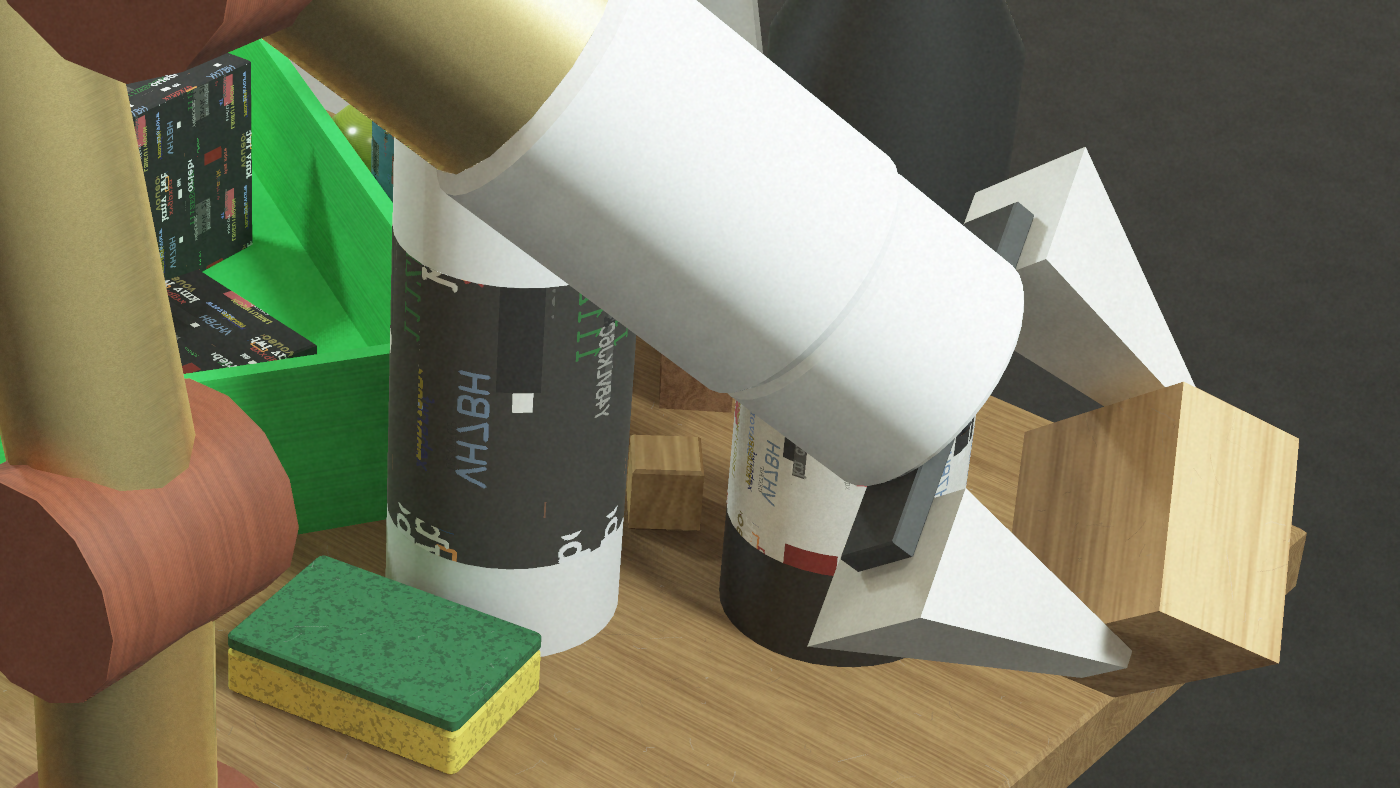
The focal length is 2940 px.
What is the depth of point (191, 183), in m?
1.27
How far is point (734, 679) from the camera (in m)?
1.07
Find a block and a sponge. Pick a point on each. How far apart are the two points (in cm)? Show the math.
Block: at (665, 483), depth ≈ 114.3 cm
Sponge: at (385, 663), depth ≈ 102.5 cm
Difference in the image plane ≈ 11.3 cm
Depth difference = 114.3 − 102.5 = 11.8 cm
Distance = √(difference in the image plane² + depth difference²) = √(11.3² + 11.8²) = 16.3 cm
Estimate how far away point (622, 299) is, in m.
0.58
